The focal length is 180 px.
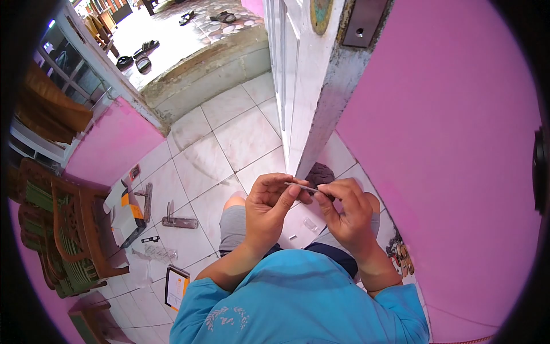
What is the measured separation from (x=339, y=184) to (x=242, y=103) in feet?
3.031

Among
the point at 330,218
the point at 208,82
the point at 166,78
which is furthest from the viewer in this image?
the point at 208,82

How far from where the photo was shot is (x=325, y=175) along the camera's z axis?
829mm

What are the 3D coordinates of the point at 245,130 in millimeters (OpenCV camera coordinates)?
(-184, -223, 939)

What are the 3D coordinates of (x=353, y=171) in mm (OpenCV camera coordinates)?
(386, -1, 860)

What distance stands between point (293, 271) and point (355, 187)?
0.791ft

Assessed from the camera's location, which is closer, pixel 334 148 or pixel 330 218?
pixel 330 218

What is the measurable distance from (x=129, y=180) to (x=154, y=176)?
0.722 ft

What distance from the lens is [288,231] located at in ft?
2.613

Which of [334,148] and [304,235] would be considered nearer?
[304,235]

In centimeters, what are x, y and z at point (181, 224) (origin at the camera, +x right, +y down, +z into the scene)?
(-51.6, 27.8, 79.5)

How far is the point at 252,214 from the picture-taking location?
0.853 ft

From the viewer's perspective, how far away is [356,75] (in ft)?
0.410

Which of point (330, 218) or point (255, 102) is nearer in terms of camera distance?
point (330, 218)

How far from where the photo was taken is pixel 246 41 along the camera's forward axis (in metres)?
0.777

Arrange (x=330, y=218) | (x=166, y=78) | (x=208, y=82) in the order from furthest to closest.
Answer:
(x=208, y=82)
(x=166, y=78)
(x=330, y=218)

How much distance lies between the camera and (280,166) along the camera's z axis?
0.861 meters

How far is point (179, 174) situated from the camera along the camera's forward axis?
88.1 cm

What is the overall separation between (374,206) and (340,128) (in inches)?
18.91

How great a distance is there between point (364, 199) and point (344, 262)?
334 millimetres

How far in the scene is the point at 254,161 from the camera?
2.929 feet

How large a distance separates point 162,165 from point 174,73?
0.541 metres

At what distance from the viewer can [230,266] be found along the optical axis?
11.47 inches
